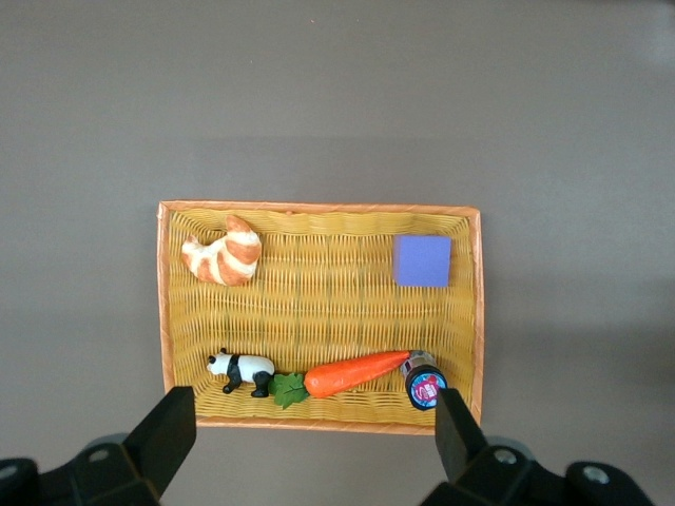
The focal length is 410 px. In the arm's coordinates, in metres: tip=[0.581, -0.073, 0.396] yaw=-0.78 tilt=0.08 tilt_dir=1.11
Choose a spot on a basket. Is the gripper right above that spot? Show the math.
Basket: pixel (322, 300)
Spot straight below the gripper: (341, 298)
Offset right in the image: about -0.026 m
Offset up in the image: about -0.003 m
Image right, in the arm's axes = (cos(yaw), sin(yaw)) = (cos(-0.78), sin(-0.78)) = (0.711, -0.703)
Image up, in the arm's axes = (-sin(yaw), cos(yaw)) = (0.703, 0.711)
Move = offset right * image right + offset up * image up = -0.026 * (0.711, -0.703) + (-0.003) * (0.703, 0.711) = (-0.021, 0.016) m
New position = tip + move = (0.581, -0.073) + (-0.021, 0.016) = (0.560, -0.057) m
Length of the move = sqrt((-0.021)^2 + 0.016^2) = 0.026 m
Lined up (within 0.02 m)? 0.026 >= 0.02, so no
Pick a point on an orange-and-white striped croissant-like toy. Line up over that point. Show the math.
Orange-and-white striped croissant-like toy: pixel (226, 263)
Spot straight below the gripper: (341, 298)
Offset right in the image: about -0.141 m
Offset up in the image: about 0.053 m
Image right, in the arm's axes = (cos(yaw), sin(yaw)) = (cos(-0.78), sin(-0.78)) = (0.711, -0.703)
Image up, in the arm's axes = (-sin(yaw), cos(yaw)) = (0.703, 0.711)
Move = offset right * image right + offset up * image up = -0.141 * (0.711, -0.703) + 0.053 * (0.703, 0.711) = (-0.063, 0.137) m
New position = tip + move = (0.581, -0.073) + (-0.063, 0.137) = (0.518, 0.064) m
Length of the move = sqrt((-0.063)^2 + 0.137^2) = 0.151 m
Lined up already (within 0.02 m)? 0.151 >= 0.02, so no
